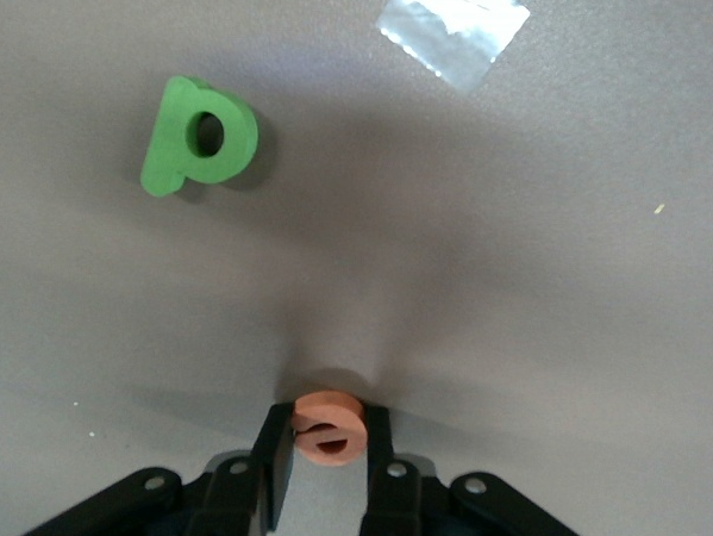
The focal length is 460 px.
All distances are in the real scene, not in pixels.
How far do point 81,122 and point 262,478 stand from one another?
10.8 centimetres

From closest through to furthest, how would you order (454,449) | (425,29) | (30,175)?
(425,29), (30,175), (454,449)

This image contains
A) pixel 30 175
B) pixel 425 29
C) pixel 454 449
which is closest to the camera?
pixel 425 29

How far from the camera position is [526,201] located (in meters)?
0.128

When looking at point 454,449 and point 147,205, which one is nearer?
point 147,205

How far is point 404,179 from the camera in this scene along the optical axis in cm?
12.8

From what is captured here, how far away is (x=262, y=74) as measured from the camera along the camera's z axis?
120 mm

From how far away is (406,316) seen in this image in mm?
143

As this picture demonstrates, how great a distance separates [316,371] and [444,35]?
106mm

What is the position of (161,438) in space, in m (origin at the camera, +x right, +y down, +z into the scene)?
(-0.070, 0.062, 0.166)

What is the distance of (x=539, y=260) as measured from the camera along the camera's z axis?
13.3 cm

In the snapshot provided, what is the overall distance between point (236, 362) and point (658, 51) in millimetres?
148

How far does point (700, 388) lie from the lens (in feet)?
0.475

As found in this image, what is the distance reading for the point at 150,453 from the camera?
0.554ft

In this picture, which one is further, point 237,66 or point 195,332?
point 195,332

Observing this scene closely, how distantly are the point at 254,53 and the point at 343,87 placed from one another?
25 millimetres

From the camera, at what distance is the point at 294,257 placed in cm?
13.8

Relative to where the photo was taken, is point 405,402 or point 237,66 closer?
point 237,66

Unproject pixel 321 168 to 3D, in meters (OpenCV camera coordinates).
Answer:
(-0.010, -0.028, 0.128)

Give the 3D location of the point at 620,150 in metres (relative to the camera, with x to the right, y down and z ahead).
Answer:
(0.071, -0.031, 0.121)

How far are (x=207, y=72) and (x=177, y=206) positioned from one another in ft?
0.127

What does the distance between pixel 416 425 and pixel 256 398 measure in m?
0.055

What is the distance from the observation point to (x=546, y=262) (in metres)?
0.133
